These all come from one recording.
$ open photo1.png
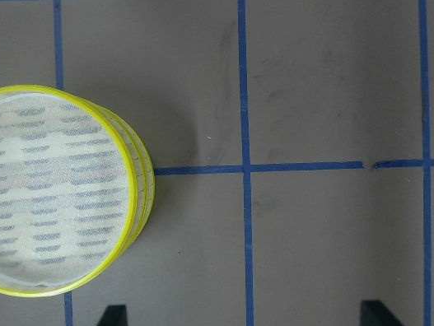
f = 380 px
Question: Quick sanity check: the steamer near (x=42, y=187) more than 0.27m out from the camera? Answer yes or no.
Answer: yes

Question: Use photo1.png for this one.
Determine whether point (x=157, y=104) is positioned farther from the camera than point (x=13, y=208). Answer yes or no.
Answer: yes

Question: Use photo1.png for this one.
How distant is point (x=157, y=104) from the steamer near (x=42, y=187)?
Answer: 0.174m

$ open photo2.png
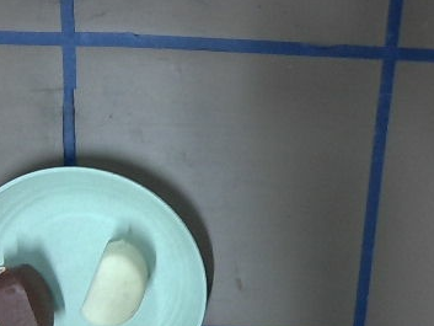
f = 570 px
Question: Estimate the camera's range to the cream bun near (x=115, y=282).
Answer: 0.424m

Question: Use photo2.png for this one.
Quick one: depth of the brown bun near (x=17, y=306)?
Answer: 0.425m

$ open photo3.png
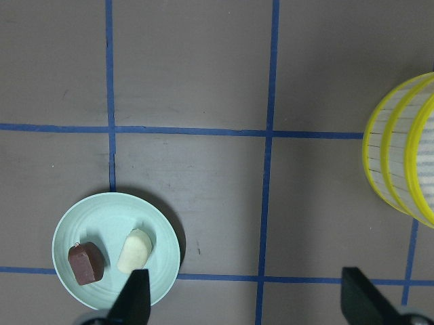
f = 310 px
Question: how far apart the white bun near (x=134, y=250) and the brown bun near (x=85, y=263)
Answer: 0.075m

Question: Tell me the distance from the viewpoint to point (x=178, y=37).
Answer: 0.458m

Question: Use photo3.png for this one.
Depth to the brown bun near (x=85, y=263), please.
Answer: 0.465m

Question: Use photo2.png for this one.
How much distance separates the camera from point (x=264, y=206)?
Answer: 0.454m

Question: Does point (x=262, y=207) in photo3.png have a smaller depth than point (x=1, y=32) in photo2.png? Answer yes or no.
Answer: no

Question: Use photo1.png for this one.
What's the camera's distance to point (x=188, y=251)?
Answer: 0.506m

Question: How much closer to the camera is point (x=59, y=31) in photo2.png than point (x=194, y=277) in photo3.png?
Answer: 0.093m

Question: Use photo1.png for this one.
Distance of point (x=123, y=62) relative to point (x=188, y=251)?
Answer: 0.264m

